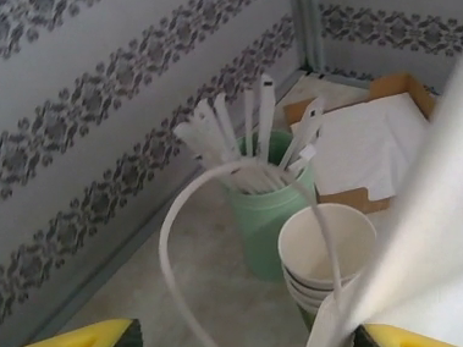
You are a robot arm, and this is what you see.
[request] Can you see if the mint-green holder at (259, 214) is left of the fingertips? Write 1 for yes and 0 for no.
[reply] 0
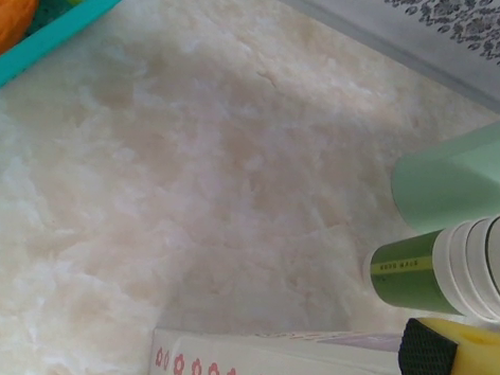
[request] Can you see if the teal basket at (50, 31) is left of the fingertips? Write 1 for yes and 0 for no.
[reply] 1
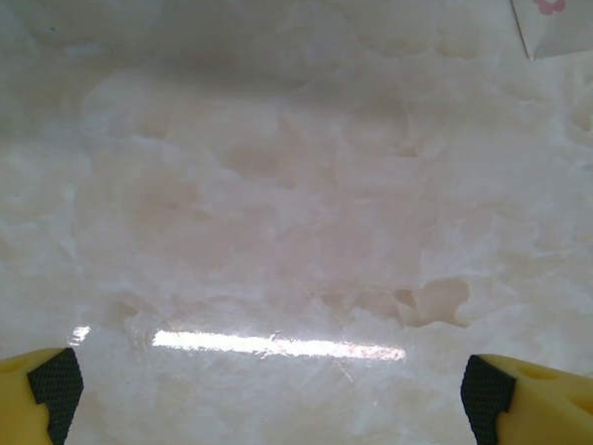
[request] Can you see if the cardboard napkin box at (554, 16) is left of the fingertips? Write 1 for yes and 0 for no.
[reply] 0
